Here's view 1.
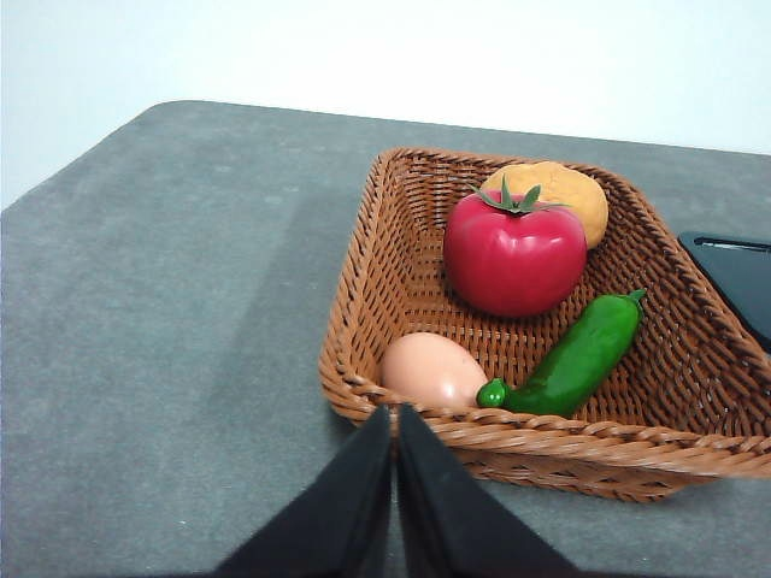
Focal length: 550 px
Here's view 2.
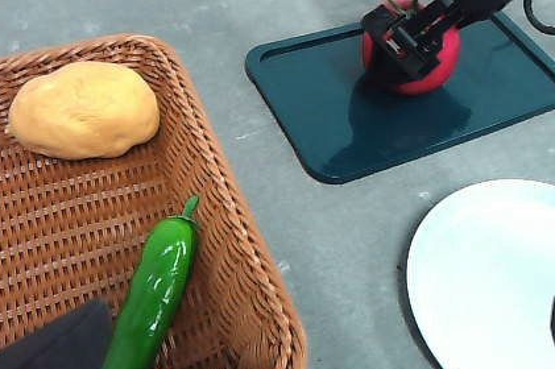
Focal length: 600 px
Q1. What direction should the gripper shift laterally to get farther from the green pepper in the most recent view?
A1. right

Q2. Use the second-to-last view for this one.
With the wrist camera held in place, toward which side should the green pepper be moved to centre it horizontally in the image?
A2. left

